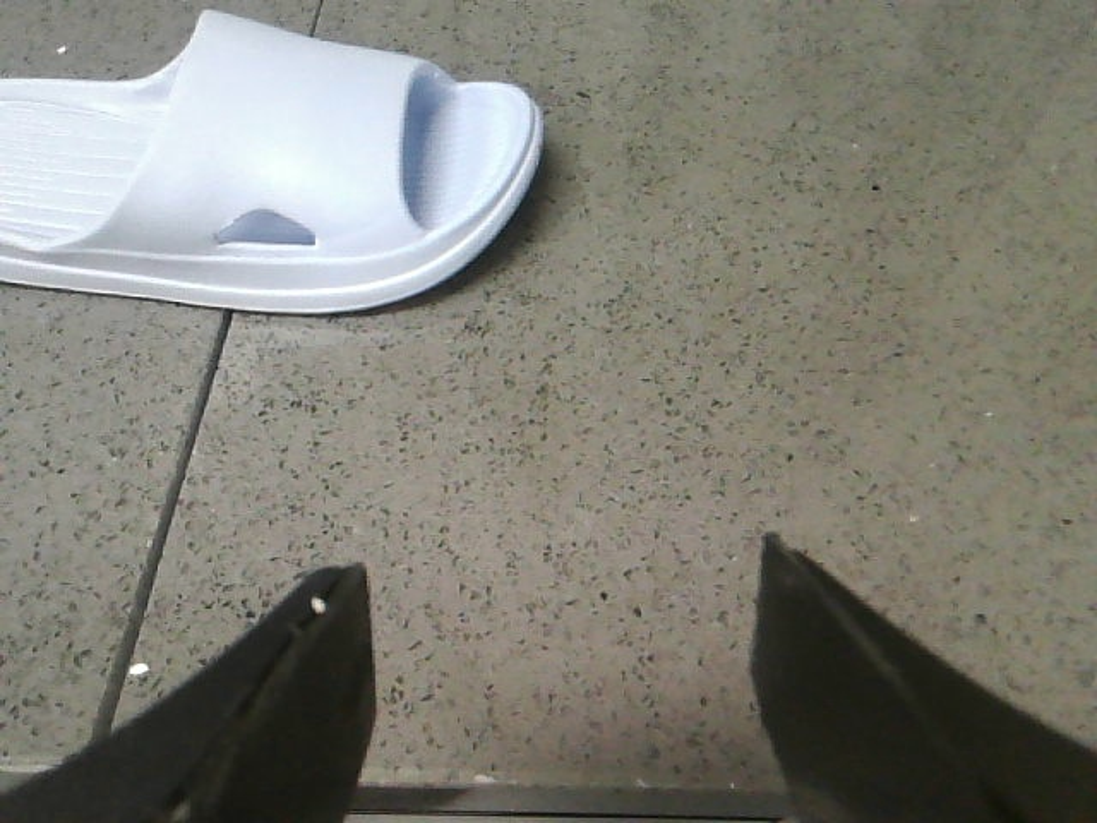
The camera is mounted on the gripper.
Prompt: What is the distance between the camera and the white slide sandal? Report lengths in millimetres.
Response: 270 millimetres.

